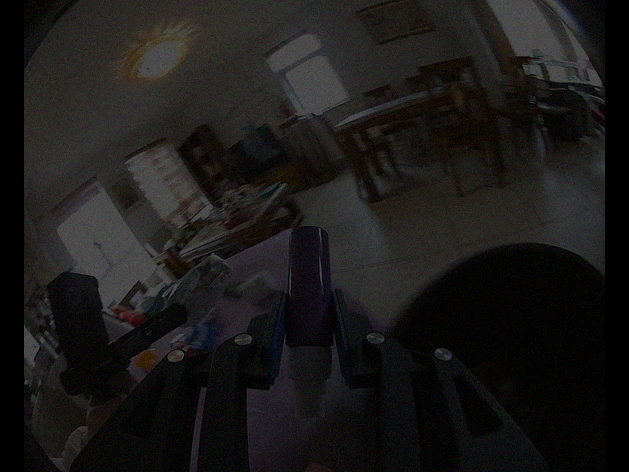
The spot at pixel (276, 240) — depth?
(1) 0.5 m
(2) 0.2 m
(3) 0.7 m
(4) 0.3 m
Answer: 1
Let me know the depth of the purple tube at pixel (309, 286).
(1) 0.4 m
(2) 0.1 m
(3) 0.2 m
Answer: 2
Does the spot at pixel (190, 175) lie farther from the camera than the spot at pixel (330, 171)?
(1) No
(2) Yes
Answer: 2
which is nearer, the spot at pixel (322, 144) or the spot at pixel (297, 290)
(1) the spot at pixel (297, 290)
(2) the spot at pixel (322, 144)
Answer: 1
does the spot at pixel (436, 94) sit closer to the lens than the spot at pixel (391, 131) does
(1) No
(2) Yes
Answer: 2
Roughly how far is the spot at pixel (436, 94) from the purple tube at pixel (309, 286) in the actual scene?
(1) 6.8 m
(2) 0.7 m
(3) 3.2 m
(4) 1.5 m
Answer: 4
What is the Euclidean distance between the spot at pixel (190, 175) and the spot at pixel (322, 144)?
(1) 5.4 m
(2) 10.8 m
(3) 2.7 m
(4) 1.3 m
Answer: 3
